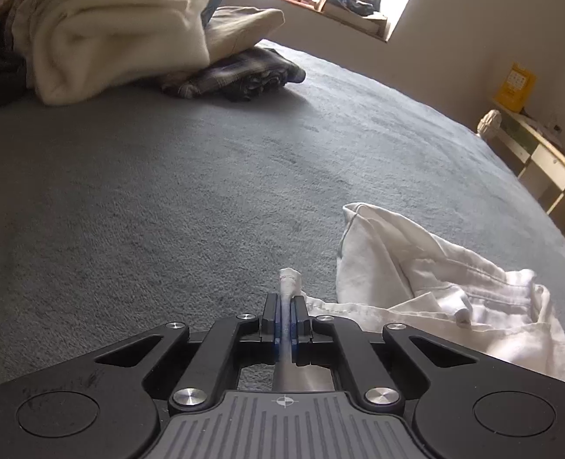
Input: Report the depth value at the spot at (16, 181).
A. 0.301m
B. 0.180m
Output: B.
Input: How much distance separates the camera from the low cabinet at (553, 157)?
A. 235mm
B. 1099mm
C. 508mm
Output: B.
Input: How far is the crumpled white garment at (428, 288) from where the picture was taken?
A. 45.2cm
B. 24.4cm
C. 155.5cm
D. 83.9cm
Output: B.
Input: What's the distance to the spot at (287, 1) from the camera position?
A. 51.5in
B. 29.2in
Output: A.
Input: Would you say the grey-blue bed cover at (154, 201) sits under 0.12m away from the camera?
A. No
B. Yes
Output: A.
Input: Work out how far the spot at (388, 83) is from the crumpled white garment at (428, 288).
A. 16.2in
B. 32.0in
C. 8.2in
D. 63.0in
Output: D.
